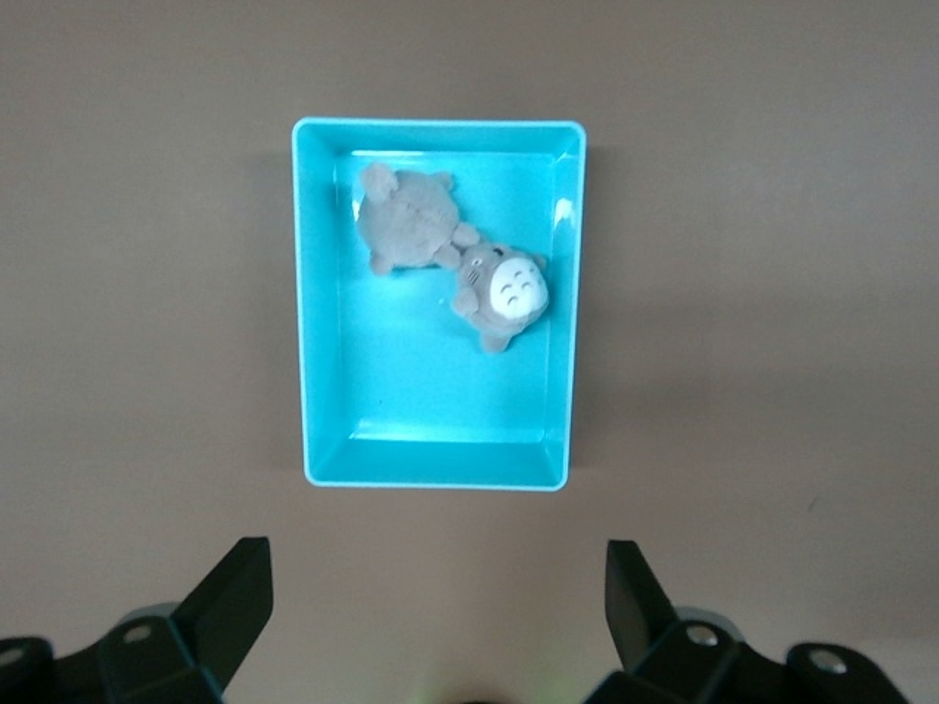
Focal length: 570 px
Q1. Looking at the picture, what's the actual width of the blue container? Answer in centimeters. Round it.
A1. 25

Q2. What depth would a depth sensor at the camera report for the blue container? Answer in centimeters. Round it.
A2. 62

Q3. What's the distance to the grey plush toy at pixel (408, 216) from the camera position? Answer in centimeters. Round it.
A3. 51

